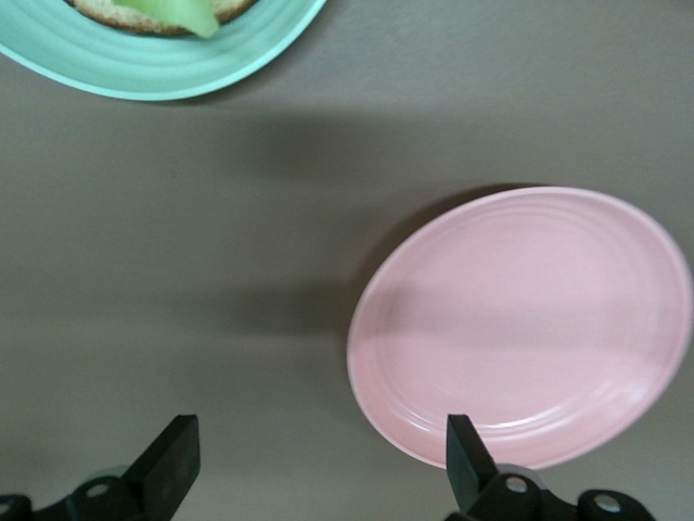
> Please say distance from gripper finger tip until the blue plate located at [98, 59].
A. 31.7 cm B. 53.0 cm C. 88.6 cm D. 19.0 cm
D
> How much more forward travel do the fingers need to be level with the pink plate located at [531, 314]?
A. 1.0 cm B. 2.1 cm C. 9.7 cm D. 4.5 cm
C
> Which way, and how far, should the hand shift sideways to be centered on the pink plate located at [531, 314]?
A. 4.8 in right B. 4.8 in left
A
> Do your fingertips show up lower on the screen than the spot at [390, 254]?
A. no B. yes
B
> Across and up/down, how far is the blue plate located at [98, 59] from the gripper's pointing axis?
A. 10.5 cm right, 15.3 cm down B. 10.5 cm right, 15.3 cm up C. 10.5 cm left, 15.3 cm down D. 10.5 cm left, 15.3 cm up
D
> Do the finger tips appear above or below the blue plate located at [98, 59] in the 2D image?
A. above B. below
B
